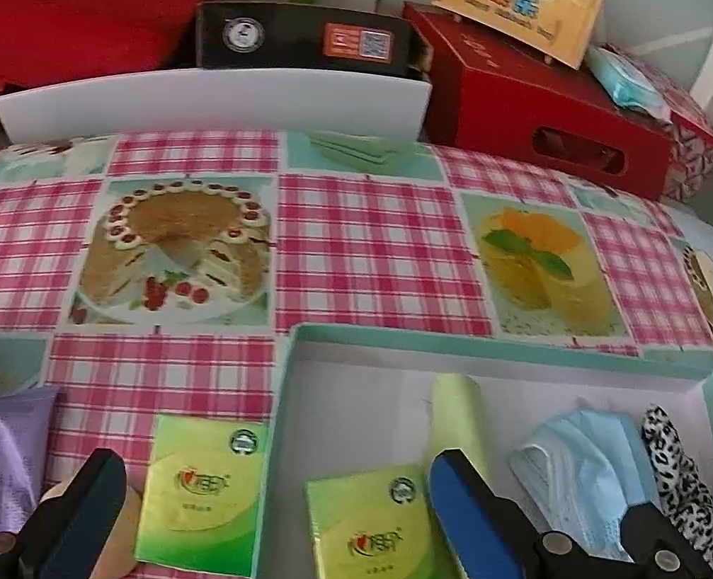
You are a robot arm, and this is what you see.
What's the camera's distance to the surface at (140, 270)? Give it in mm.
221 mm

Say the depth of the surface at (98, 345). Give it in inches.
7.5 in

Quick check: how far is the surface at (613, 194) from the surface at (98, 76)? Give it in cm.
48.0 cm

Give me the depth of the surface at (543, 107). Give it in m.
0.397 m

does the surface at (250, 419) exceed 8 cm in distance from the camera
yes

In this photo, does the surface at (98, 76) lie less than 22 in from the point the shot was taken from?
yes

